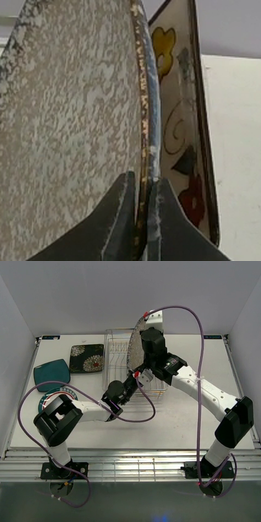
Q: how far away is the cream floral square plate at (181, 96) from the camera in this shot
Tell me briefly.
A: Approximately 326 millimetres.
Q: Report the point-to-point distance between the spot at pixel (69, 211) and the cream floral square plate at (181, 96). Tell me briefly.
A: ~140 millimetres
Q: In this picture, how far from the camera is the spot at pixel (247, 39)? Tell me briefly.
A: Roughly 601 millimetres.
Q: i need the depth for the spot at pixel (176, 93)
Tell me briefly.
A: It's roughly 336 millimetres from the lens.
